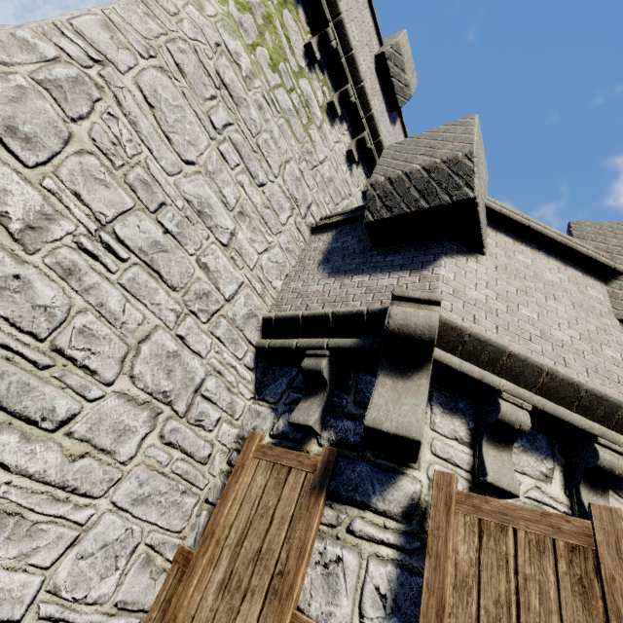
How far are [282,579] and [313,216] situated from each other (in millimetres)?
5006

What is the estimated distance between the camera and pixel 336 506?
2764mm

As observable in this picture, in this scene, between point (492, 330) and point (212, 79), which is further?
point (212, 79)

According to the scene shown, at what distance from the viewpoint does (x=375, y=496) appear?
2.72 meters

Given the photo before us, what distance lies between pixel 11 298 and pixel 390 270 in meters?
3.61

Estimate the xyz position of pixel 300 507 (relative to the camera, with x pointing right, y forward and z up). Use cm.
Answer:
(-10, 288, -181)

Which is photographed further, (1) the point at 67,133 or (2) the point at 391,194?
(2) the point at 391,194

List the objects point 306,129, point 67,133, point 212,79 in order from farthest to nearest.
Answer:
point 306,129 → point 212,79 → point 67,133

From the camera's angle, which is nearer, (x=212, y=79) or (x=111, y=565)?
(x=111, y=565)

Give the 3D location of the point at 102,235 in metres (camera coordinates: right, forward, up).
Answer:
(-1.84, 2.74, 0.67)

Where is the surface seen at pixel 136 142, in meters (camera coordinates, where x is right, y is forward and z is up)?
(-1.71, 3.04, 1.65)

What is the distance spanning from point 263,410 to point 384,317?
1.92m

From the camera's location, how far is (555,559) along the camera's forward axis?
76.8 inches

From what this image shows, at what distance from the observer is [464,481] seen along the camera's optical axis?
9.40ft

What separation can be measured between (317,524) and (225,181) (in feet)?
12.8

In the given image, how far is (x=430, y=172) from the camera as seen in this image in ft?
12.7

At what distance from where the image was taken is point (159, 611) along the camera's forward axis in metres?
2.83

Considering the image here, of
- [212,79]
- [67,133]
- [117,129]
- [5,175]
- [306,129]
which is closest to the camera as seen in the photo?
[5,175]

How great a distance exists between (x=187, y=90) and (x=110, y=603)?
16.7 feet

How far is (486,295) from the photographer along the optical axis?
3.55 meters

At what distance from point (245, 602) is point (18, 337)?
273 cm

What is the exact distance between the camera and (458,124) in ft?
14.2

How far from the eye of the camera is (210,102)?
3838mm
